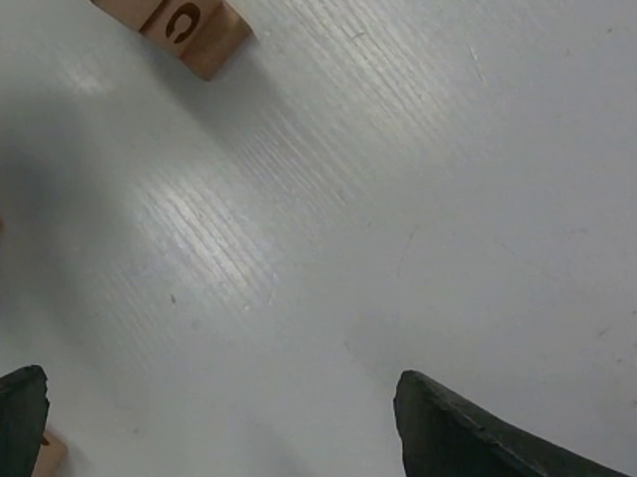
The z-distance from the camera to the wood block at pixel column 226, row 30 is 25.1 centimeters.
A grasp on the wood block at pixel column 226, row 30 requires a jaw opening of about 1.8 centimeters.
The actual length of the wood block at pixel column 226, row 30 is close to 3.0 centimeters.
